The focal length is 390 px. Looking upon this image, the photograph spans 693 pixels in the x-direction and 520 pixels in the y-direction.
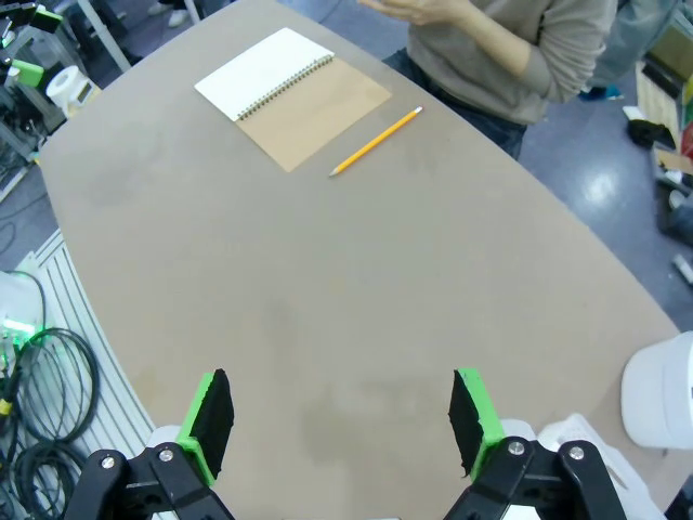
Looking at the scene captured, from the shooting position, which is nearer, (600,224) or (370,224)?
(370,224)

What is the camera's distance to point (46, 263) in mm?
687

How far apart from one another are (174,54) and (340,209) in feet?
1.69

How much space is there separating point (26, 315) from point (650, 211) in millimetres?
2237

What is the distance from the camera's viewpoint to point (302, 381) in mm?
433

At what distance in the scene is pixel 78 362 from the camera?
1.974 feet

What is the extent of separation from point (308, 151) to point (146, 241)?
0.869 ft

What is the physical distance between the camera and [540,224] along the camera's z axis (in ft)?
1.56

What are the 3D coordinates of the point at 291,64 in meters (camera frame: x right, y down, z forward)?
(-0.095, -0.347, 0.603)

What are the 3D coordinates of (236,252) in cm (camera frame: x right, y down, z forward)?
(-14.3, -2.0, 49.4)

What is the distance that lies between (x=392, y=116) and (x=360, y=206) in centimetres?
16.1

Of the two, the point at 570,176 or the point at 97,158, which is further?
the point at 570,176

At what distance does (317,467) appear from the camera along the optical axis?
1.308 ft

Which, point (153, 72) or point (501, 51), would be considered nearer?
point (501, 51)

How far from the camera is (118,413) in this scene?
1.880 ft

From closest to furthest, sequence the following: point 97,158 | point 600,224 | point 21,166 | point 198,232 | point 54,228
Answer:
1. point 198,232
2. point 97,158
3. point 600,224
4. point 54,228
5. point 21,166

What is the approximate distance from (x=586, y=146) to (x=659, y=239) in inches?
21.98

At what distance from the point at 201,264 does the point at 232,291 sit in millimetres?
60

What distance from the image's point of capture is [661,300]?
1290mm

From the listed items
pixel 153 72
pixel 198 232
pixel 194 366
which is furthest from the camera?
pixel 153 72

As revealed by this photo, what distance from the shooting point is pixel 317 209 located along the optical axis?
1.661ft

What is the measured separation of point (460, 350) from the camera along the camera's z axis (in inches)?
17.00

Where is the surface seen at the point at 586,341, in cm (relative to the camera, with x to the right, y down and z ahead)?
(29.5, 9.0, 42.0)
